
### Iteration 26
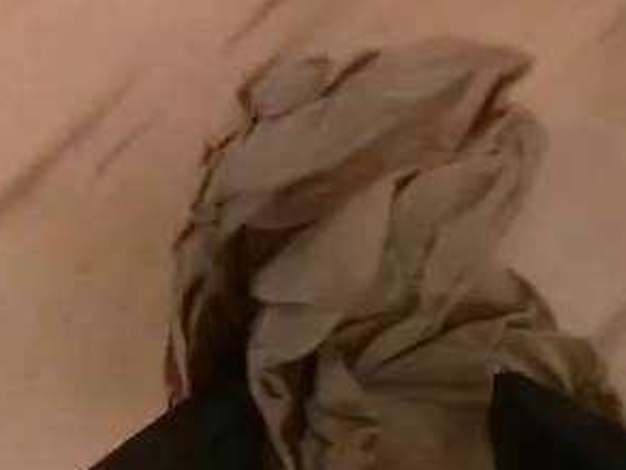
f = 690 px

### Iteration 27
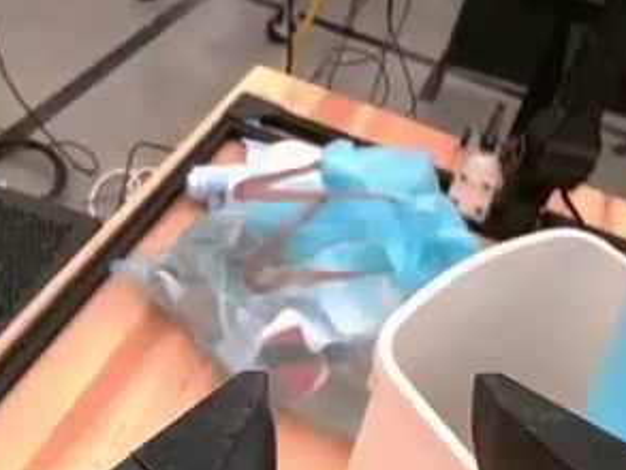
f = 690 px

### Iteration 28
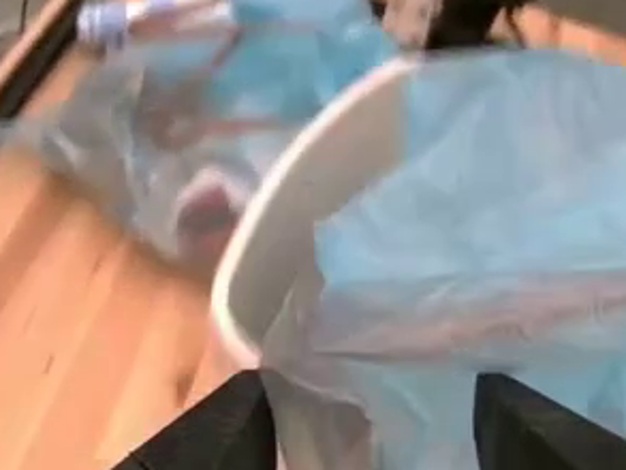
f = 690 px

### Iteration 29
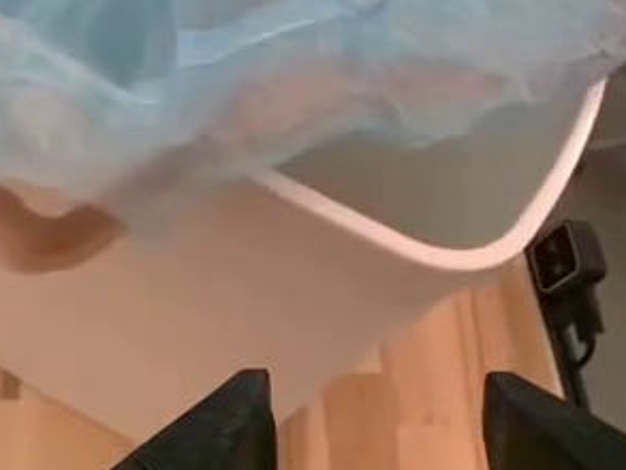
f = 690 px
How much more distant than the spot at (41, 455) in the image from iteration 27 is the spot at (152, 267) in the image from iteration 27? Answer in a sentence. The additional distance from the camera to the spot at (152, 267) in the image from iteration 27, beyond the spot at (41, 455) in the image from iteration 27, is 4.2 inches.
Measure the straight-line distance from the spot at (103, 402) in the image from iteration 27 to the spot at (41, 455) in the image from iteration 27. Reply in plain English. Straight-line distance, the spot at (103, 402) in the image from iteration 27 to the spot at (41, 455) in the image from iteration 27: 2.7 inches.
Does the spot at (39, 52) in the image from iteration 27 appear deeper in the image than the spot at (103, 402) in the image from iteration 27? Yes
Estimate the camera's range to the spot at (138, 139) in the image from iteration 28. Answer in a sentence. Along the camera's viewing axis, the spot at (138, 139) in the image from iteration 28 is 21.2 inches out.
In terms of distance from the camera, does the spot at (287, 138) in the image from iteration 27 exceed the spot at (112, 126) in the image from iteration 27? No
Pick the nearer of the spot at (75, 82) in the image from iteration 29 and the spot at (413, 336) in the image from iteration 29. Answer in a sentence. The spot at (75, 82) in the image from iteration 29 and the spot at (413, 336) in the image from iteration 29 differ in depth, and the closer of them is the spot at (75, 82) in the image from iteration 29.
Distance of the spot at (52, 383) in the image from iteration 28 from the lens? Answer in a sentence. From where the picture was taken, the spot at (52, 383) in the image from iteration 28 is about 19.2 inches away.
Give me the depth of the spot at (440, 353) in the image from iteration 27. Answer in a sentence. In camera coordinates, the spot at (440, 353) in the image from iteration 27 has a depth of 14.7 inches.
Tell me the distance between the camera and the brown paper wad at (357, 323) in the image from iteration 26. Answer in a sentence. The brown paper wad at (357, 323) in the image from iteration 26 is at a depth of 4.3 inches.
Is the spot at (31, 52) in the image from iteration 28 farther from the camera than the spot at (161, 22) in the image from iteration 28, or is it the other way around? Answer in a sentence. Of the spot at (31, 52) in the image from iteration 28 and the spot at (161, 22) in the image from iteration 28, the camera is farther from the spot at (31, 52) in the image from iteration 28.
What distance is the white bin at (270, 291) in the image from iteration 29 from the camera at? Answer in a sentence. From the look of it, the white bin at (270, 291) in the image from iteration 29 is 7.2 inches from the camera.
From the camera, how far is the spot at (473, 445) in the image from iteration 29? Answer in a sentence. The distance from the camera to the spot at (473, 445) in the image from iteration 29 comes out to 17.8 inches.
